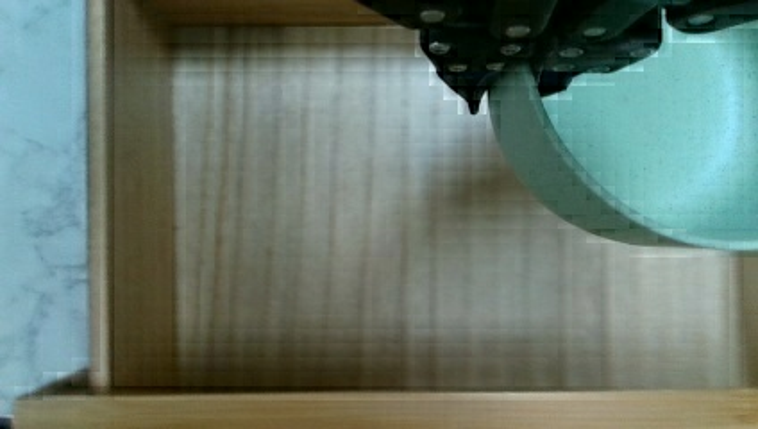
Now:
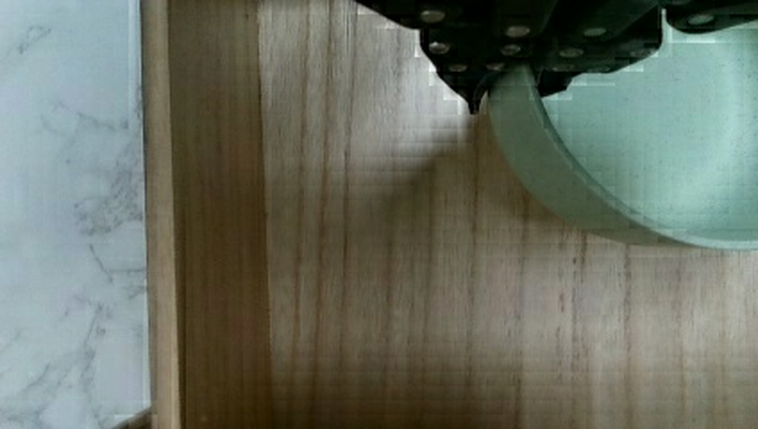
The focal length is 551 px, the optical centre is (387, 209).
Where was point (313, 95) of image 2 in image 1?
[215, 140]
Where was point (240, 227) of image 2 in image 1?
[154, 240]
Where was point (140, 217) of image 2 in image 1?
[78, 224]
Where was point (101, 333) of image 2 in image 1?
[44, 315]
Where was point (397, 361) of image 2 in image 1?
[272, 337]
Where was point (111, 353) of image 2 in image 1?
[51, 331]
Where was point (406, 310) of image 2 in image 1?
[280, 300]
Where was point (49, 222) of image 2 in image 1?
[1, 226]
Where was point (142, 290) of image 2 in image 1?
[79, 282]
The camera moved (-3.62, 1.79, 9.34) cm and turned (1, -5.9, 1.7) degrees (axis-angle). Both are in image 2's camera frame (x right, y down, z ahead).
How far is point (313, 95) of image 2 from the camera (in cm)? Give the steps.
In image 1: (215, 140)
Lens distortion: small
With the camera's turn undone = (215, 140) rotated by (-1, 5.9, -1.7) degrees = (274, 156)
Shift in y = 156 - 95 = 61 px
Pixels from centre = 156 - 209 = -53 px
Depth = (focal length * move down - pixels from centre * move ahead) / shift = (551 * 1.79 - (-53) * 9.34) / 61 = (986.29 - (-495.02)) / 61 = 1481.31 / 61 = 24.3 cm
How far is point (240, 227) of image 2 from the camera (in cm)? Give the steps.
In image 1: (154, 240)
Lens distortion: small
With the camera's turn undone = (154, 240) rotated by (-1, 5.9, -1.7) degrees = (219, 254)
Shift in y = 254 - 227 = 27 px
Pixels from centre = 254 - 209 = 45 px
Depth = (focal length * move down - pixels from centre * move ahead) / shift = (551 * 1.79 - 45 * 9.34) / 27 = (986.29 - 420.3) / 27 = 565.99 / 27 = 21.0 cm
